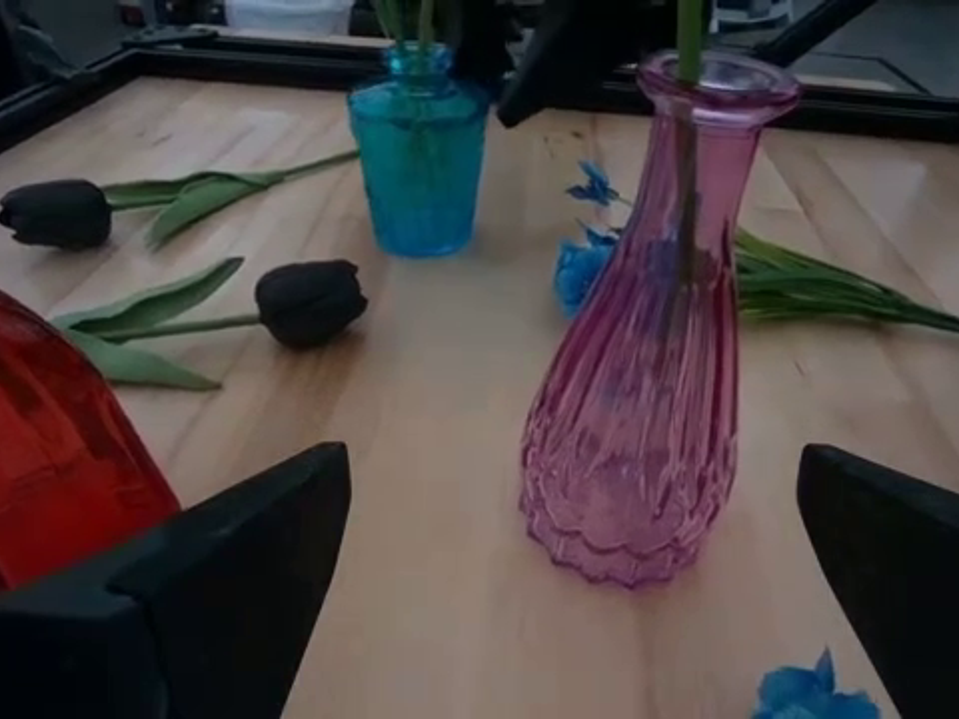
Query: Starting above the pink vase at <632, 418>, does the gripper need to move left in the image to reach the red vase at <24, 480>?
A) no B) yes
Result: B)
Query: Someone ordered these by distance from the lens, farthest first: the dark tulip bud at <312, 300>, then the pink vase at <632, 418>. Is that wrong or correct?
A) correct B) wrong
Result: A)
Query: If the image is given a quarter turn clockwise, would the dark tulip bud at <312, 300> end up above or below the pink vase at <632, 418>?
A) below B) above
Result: B)
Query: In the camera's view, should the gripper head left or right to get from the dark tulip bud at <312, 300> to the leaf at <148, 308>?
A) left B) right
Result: A)
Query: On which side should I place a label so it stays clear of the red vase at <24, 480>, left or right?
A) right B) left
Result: A)
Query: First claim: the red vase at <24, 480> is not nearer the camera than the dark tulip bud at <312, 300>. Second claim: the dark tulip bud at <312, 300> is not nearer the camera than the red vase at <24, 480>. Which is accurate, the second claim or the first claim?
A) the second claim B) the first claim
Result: A)
